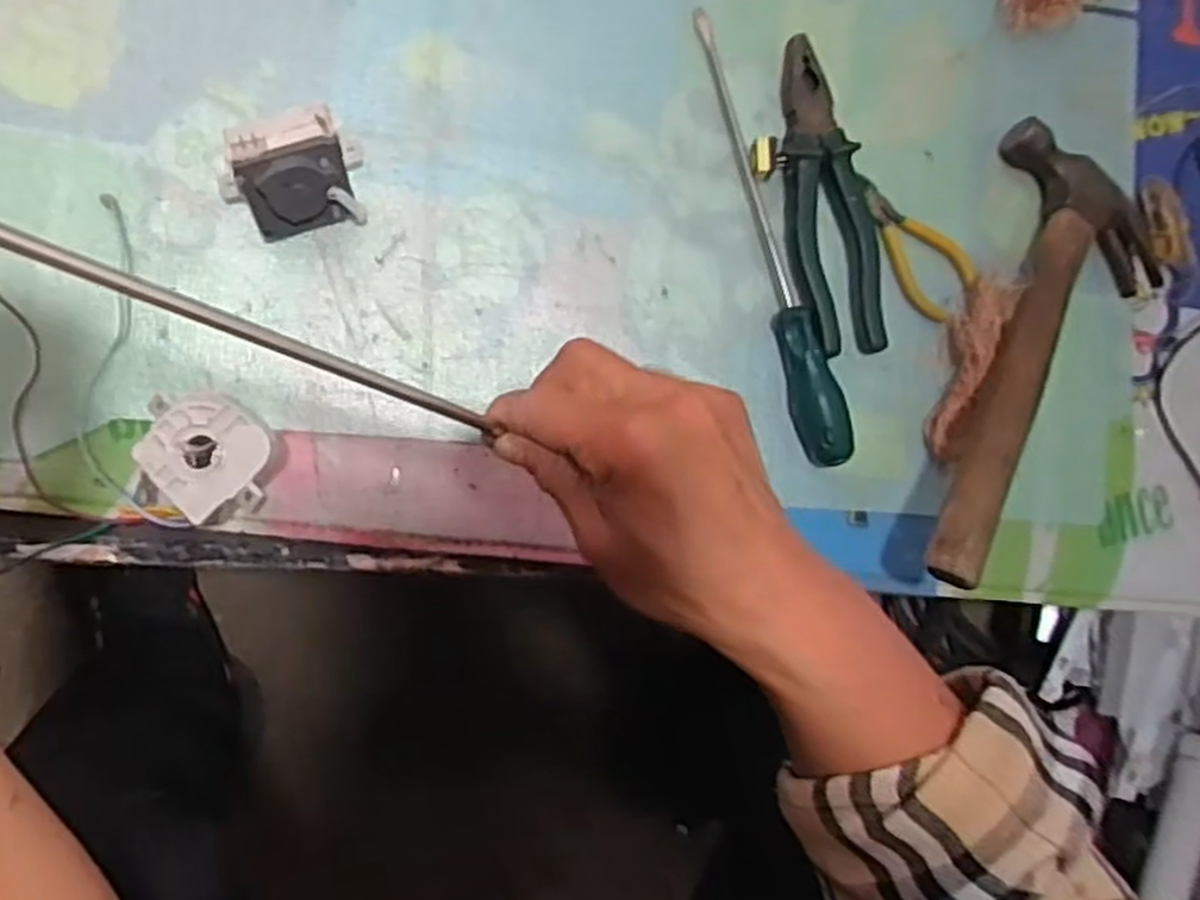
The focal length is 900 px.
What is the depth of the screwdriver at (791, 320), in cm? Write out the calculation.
Edge pixels: (693, 10), (844, 463)
Real span across the line of sight ≈ 28.4 cm
Span in pixels = √((844 - 693)² + (463 - 10)²) = 478 px
Distance = focal length × real span / span in pixels = 900 × 28.4 / 478 = 53.5 cm
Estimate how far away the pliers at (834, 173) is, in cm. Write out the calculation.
Edge pixels: (805, 36), (858, 350)
Real span across the line of sight ≈ 19.3 cm
Span in pixels = √((858 - 805)² + (350 - 36)²) = 318 px
Distance = focal length × real span / span in pixels = 900 × 19.3 / 318 = 54.6 cm
